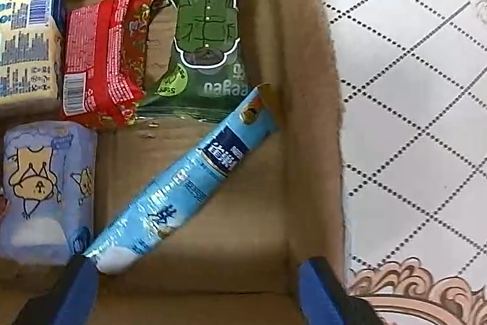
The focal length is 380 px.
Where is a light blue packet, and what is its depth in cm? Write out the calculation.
Position in the image: (182, 178)
Edges: (168, 168), (203, 205)
Apparent span = sqrt((203 - 168)^2 + (205 - 168)^2) = 51 px
Physical span ≈ 2.9 cm
Distance = focal length * physical span / apparent span = 380 * 2.9 / 51 = 21.6 cm
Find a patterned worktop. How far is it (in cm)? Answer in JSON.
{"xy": [473, 93], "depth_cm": 24.4}
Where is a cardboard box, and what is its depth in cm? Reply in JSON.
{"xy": [315, 44], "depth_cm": 15.9}
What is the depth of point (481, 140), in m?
0.240
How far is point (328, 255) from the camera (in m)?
0.152
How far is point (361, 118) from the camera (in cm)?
25.2
